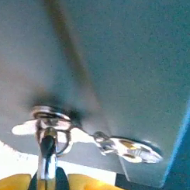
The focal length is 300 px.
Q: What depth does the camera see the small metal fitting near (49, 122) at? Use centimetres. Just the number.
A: 8
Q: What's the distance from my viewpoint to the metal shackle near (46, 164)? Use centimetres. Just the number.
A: 8
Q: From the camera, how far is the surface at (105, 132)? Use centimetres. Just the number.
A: 9
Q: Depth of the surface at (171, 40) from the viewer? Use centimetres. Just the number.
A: 4
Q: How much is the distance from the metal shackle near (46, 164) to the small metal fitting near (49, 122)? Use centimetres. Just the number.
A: 1
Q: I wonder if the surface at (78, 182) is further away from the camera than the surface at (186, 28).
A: Yes
